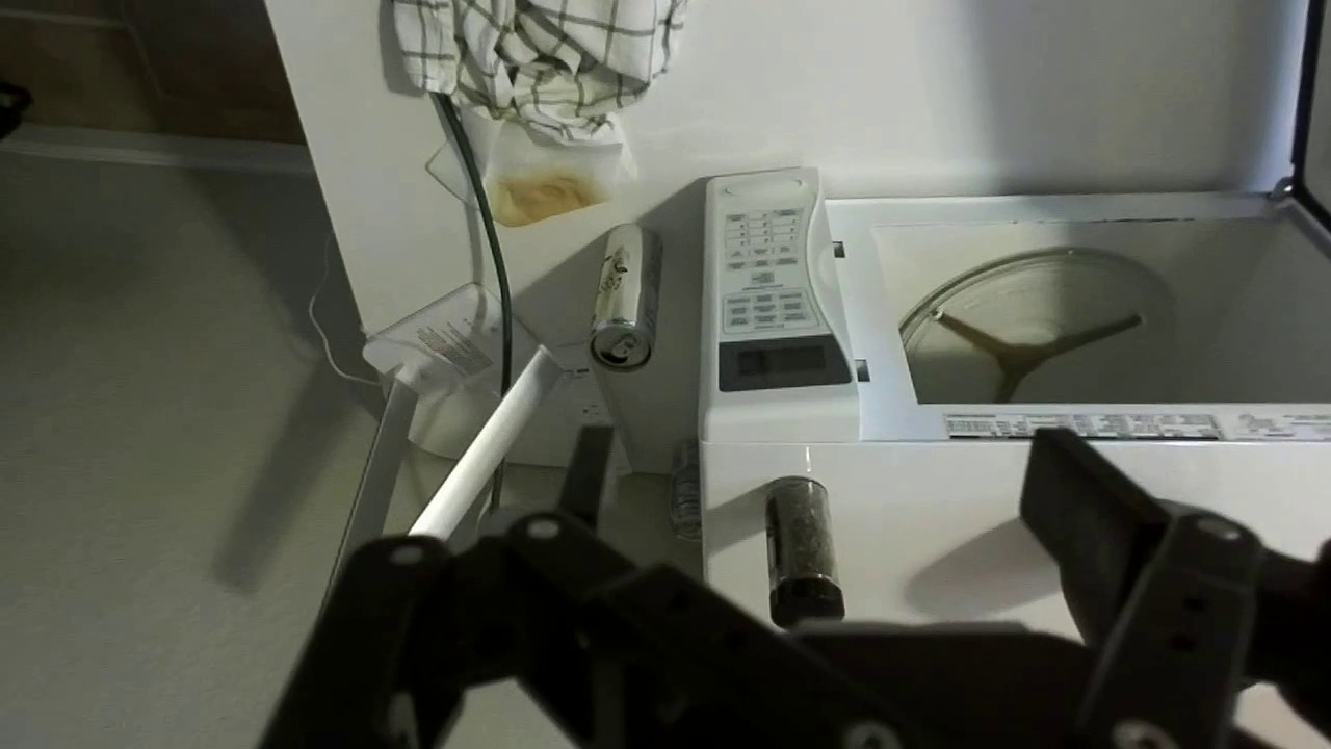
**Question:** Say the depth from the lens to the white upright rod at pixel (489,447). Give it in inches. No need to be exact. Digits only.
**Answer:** 26

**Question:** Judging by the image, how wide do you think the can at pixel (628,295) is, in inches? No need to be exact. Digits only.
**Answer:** 2

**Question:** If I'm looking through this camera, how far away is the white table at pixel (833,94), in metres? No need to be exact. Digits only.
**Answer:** 0.64

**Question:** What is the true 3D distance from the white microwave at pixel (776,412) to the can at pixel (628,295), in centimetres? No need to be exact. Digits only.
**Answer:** 23

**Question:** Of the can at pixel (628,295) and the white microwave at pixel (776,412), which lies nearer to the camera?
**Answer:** white microwave

